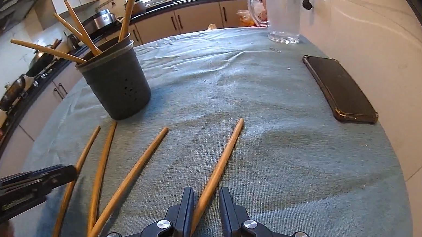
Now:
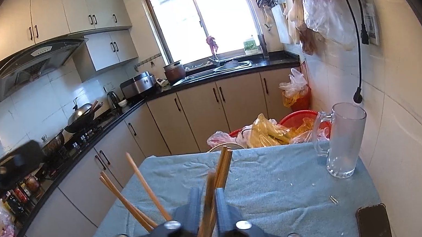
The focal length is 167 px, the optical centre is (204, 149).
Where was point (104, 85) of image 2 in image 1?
[64, 29]
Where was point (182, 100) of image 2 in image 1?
[140, 31]
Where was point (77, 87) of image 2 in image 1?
[39, 35]
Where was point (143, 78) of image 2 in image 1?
[103, 15]
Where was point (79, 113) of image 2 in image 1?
[39, 55]
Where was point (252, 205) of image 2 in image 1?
[187, 55]
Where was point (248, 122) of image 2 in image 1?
hidden
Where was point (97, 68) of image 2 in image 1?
[58, 13]
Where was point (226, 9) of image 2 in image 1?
out of view
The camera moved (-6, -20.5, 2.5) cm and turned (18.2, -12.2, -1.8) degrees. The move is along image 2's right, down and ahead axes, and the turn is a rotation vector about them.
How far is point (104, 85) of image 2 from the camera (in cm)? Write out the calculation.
Same point in image 1: (64, 29)
Lens distortion: too large to triangulate
Estimated depth ~ 161.9 cm
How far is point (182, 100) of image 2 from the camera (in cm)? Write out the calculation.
Same point in image 1: (140, 31)
Lens distortion: too large to triangulate
Estimated depth ~ 145.6 cm
